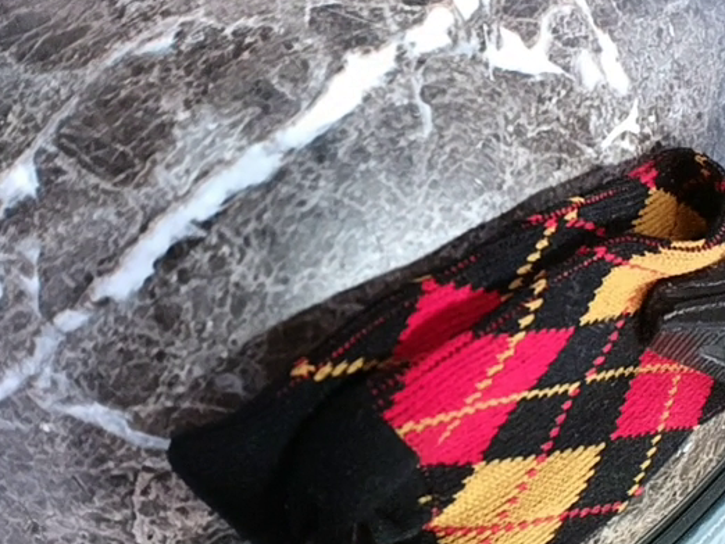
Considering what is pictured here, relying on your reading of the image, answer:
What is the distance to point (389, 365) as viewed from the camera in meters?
0.085

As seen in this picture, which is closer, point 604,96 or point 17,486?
point 17,486

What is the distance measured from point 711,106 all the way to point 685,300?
0.217 ft

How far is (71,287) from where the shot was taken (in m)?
0.070

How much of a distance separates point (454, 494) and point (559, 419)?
3.0cm

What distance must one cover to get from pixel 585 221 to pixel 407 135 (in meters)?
0.044

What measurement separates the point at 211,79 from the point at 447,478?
8.9 centimetres

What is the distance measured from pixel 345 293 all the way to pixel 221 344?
2.4 centimetres

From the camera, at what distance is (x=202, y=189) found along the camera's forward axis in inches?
2.91

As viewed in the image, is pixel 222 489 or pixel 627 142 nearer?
pixel 222 489

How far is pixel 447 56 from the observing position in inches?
3.25

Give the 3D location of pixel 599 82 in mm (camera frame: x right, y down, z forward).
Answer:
(56, -44, 96)

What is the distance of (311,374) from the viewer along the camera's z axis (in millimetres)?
81

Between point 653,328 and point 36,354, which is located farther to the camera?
point 653,328

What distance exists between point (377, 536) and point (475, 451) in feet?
0.089

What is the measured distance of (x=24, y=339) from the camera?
0.068 m

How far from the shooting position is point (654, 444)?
0.107 m

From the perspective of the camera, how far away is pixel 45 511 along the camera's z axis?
7.7 cm

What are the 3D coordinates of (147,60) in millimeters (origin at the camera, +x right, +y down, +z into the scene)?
(-33, -34, 66)

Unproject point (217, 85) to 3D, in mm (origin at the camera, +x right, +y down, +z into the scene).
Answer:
(-23, -30, 71)

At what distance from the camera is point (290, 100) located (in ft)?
0.247
